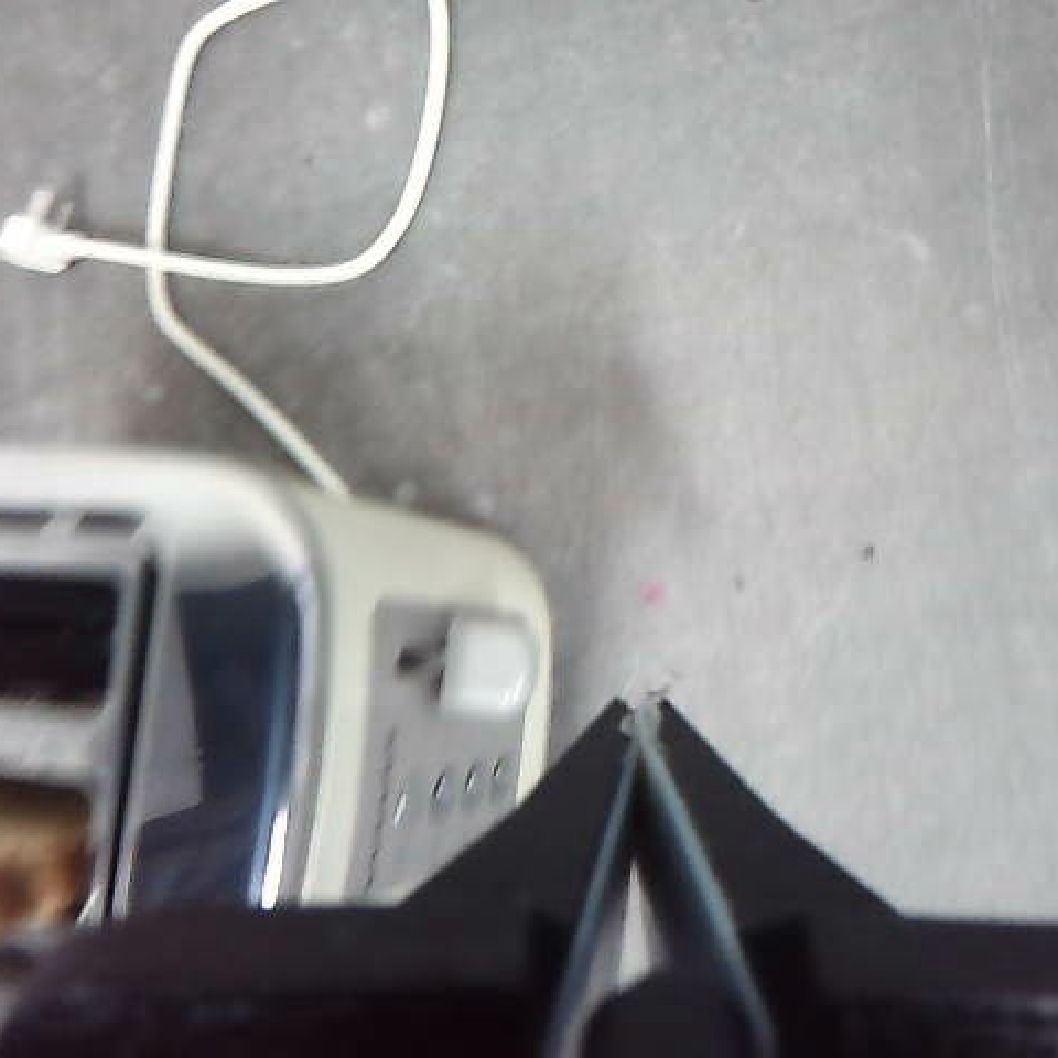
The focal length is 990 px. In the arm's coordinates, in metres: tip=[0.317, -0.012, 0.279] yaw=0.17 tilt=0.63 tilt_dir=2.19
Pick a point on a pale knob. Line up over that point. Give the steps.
Pale knob: at (479, 664)
Spot straight below the gripper: (855, 721)
Offset right in the image ≈ -0.100 m
Offset up in the image ≈ 0.015 m
Image right, in the arm's axes = (cos(yaw), sin(yaw)) = (cos(0.17), sin(0.17)) = (0.986, 0.169)
Image up, in the arm's axes = (-sin(yaw), cos(yaw)) = (-0.169, 0.986)
Move = offset right × image right + offset up × image up = -0.100 × (0.986, 0.169) + 0.015 × (-0.169, 0.986) = (-0.101, -0.002) m
New position = tip + move = (0.317, -0.012) + (-0.101, -0.002) = (0.216, -0.014) m
Distance to move = √((-0.101)² + (-0.002)²) = 0.101 m
Already lined up (within 0.02 m)? 0.101 ≥ 0.02, so no
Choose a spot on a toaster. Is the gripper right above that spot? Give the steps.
Toaster: at (241, 686)
Spot straight below the gripper: (855, 721)
Offset right in the image ≈ -0.134 m
Offset up in the image ≈ 0.006 m
Image right, in the arm's axes = (cos(yaw), sin(yaw)) = (cos(0.17), sin(0.17)) = (0.986, 0.169)
Image up, in the arm's axes = (-sin(yaw), cos(yaw)) = (-0.169, 0.986)
Move = offset right × image right + offset up × image up = -0.134 × (0.986, 0.169) + 0.006 × (-0.169, 0.986) = (-0.133, -0.017) m
New position = tip + move = (0.317, -0.012) + (-0.133, -0.017) = (0.184, -0.029) m
Distance to move = √((-0.133)² + (-0.017)²) = 0.134 m
Lined up (within 0.02 m)? 0.134 ≥ 0.02, so no
